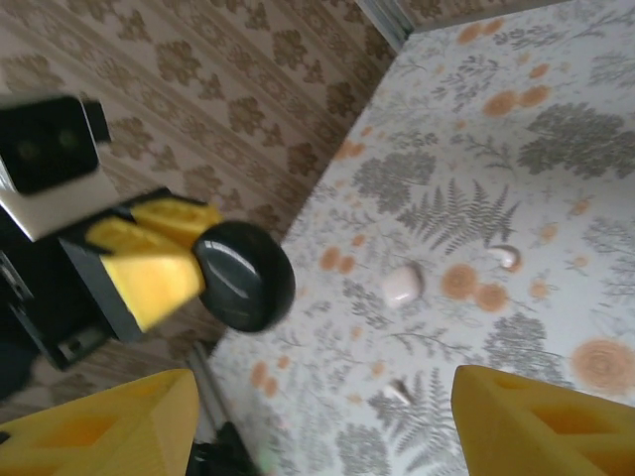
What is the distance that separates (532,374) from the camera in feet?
1.057

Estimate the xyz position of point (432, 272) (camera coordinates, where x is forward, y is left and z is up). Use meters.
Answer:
(0.441, -0.127, -0.039)

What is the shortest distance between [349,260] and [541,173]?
0.853ft

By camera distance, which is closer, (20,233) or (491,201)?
(20,233)

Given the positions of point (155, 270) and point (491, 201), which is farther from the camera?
point (491, 201)

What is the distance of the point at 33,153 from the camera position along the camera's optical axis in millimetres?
172

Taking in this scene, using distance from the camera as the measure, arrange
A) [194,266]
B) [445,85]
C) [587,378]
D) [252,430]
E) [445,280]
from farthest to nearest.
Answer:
[445,85] → [252,430] → [445,280] → [587,378] → [194,266]

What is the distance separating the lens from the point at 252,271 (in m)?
0.142

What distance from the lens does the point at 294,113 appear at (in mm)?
724

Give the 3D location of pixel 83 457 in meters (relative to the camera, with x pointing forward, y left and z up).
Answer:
(0.057, 0.035, -0.033)

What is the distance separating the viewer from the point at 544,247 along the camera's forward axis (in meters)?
0.363

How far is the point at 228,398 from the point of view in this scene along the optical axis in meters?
0.602

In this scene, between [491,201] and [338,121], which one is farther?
[338,121]

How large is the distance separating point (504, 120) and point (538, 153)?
74mm

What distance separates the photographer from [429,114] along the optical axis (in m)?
0.571

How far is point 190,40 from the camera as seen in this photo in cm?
60.5

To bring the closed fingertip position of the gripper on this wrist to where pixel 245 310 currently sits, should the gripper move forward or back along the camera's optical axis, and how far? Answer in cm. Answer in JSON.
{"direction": "forward", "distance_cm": 5.6}

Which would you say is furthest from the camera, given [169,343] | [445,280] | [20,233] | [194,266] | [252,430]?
[169,343]

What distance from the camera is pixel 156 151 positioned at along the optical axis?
625mm

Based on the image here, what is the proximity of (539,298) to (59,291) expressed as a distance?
0.362 m

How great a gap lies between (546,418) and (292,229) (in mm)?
634

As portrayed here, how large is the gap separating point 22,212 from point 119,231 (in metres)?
0.051

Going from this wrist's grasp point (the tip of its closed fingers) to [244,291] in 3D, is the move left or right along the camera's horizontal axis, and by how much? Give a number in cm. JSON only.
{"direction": "left", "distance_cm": 3.0}

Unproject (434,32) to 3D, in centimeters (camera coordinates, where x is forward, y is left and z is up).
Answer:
(66.3, -19.6, 35.5)

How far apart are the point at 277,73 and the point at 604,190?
538mm

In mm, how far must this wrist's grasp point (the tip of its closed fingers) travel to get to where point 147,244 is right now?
107

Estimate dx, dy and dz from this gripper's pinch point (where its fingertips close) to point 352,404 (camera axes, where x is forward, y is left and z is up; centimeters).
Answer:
(34.1, -3.5, -15.2)
